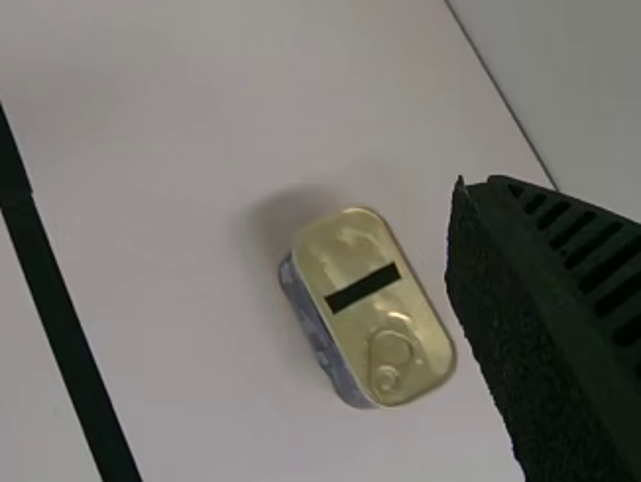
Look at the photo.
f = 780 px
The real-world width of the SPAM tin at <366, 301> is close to 6.5 cm.
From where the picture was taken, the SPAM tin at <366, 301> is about 39.3 cm away.
